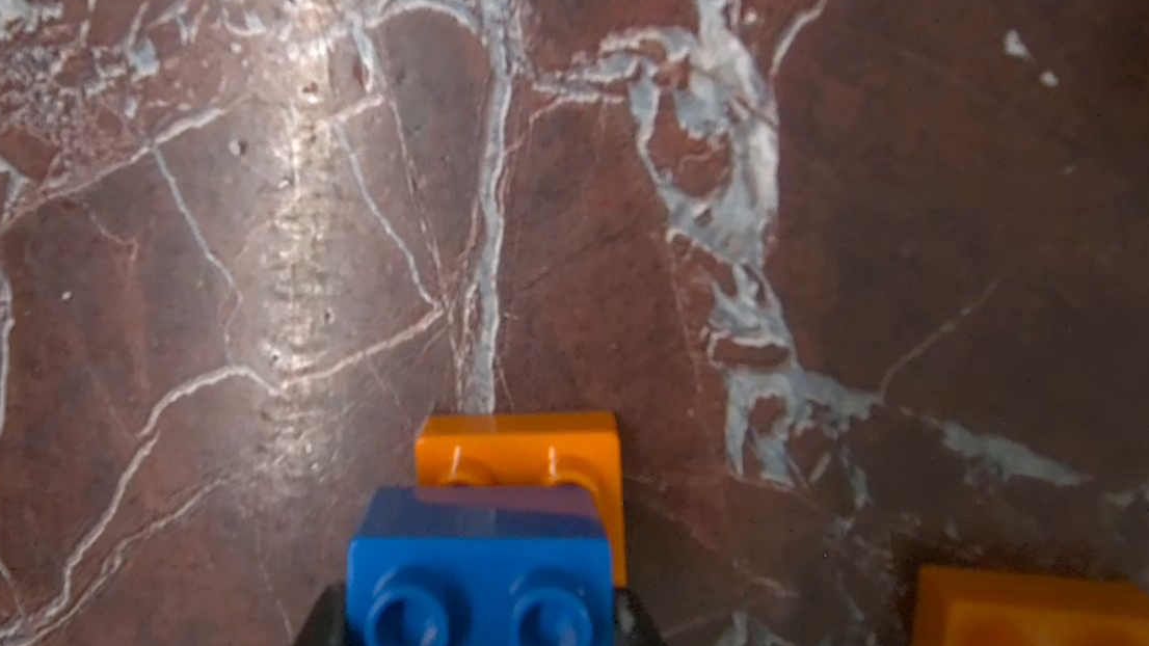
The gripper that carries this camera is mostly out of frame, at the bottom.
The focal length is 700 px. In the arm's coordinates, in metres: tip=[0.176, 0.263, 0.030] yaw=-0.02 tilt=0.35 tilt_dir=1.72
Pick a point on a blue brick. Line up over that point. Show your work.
Blue brick: pixel (482, 645)
Spot straight below the gripper: (477, 621)
Offset right in the image ≈ 0.002 m
Offset up in the image ≈ 0.006 m (measured parallel to the ground, though from here the point appears below the landing spot)
Image right, in the arm's axes = (cos(yaw), sin(yaw)) = (cos(-0.02), sin(-0.02)) = (1.000, -0.020)
Image up, in the arm's axes = (-sin(yaw), cos(yaw)) = (0.020, 1.000)
Move = offset right · image right + offset up · image up = 0.002 · (1.000, -0.020) + 0.006 · (0.020, 1.000) = (0.002, 0.006) m
Goal = tip + move = (0.176, 0.263) + (0.002, 0.006) = (0.178, 0.269) m
Distance to move = √(0.002² + 0.006²) = 0.006 m
Lined up before moving (within 0.02 m)? 0.006 < 0.02, so yes
